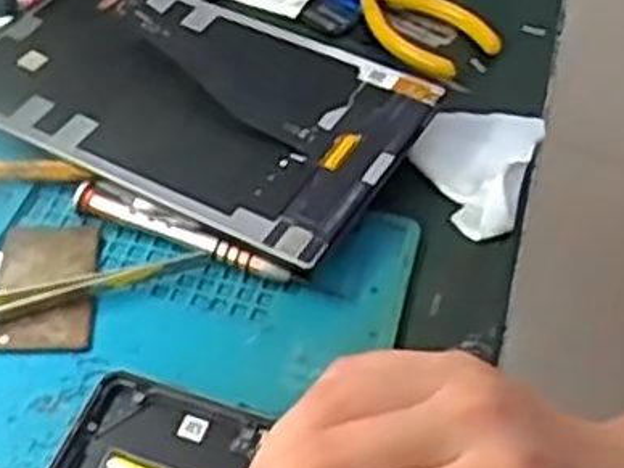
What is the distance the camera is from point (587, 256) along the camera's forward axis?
177.3 cm

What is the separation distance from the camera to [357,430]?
30.7 cm

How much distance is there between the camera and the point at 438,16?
52.9cm

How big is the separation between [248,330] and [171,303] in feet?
0.10

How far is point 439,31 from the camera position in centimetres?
52.4

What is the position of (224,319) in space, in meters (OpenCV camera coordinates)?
(-0.033, 0.032, 0.396)

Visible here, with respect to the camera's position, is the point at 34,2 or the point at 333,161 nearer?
the point at 333,161

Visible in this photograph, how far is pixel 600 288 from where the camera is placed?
1.81 metres

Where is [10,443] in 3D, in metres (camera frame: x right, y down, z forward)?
(-0.101, 0.070, 0.354)

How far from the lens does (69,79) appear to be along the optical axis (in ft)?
1.50

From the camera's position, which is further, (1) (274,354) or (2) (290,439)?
(1) (274,354)

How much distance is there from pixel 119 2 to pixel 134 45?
0.88 inches

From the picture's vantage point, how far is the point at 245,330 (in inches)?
15.46

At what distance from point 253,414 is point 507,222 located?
0.14 metres

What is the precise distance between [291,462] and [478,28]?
283 millimetres

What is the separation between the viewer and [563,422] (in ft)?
1.11

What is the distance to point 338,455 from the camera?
302 mm

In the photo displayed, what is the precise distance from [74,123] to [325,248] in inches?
4.90

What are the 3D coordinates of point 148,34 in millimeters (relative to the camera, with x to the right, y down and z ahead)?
(-72, -88, 457)

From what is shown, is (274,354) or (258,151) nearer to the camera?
(274,354)

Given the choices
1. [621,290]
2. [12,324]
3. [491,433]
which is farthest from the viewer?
[621,290]

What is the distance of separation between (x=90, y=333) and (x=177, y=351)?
0.107 ft

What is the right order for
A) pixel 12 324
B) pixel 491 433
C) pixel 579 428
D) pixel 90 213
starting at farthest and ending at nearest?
pixel 90 213, pixel 12 324, pixel 579 428, pixel 491 433
